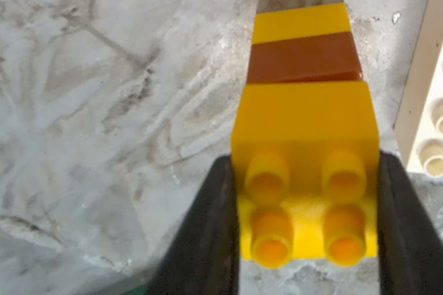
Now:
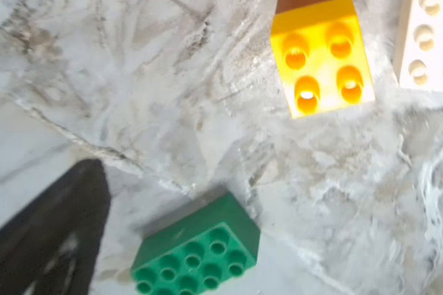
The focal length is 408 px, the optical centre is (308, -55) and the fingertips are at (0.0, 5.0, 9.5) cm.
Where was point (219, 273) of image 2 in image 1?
out of view
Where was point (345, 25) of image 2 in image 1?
[351, 148]
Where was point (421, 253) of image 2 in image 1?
out of view
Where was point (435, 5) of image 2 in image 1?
out of view
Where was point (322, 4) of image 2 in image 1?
[318, 86]
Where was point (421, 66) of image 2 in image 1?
[438, 148]
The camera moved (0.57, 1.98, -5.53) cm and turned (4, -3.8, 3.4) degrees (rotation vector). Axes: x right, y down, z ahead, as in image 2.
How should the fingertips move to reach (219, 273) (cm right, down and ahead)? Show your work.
In image 1: out of view, so can't triangulate
Depth ≈ 21.8 cm
Right of the camera ≈ -4.7 cm
Down from the camera ≈ 16.4 cm
Offset = (right, down, depth) − fingertips = (-4.7, 16.4, 21.8) − (0.0, 5.0, 9.5) = (-4.7, 11.4, 12.3) cm
Between the fingers? no
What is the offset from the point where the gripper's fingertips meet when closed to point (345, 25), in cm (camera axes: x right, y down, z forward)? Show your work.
In image 1: (351, 148)
Lens distortion: small
Corrected for the turn = (351, 148) rotated by (-4, 3.8, -3.4) degrees = (394, 183)
Disparity in y = 183 − 25 = 158 px
Pixels from centre = 183 − (-55) = 238 px
Depth = (focal length × move down − pixels from centre × move ahead) / disparity = (408 × 1.98 − 238 × (-5.53)) / 158 = (807.84 − (-1316.14)) / 158 = 2123.98 / 158 = 13.4 cm
Right of the camera = (x − centre x) × depth / focal length = (345 − 308) × 13.4 / 408 = 1.2 cm
Down from the camera = (y − centre y) × depth / focal length = (25 − (-55)) × 13.4 / 408 = 2.6 cm
Offset = (right, down, depth) − fingertips = (1.2, 2.6, 13.4) − (0.0, 5.0, 9.5) = (1.2, -2.4, 3.9) cm
Between the fingers? no
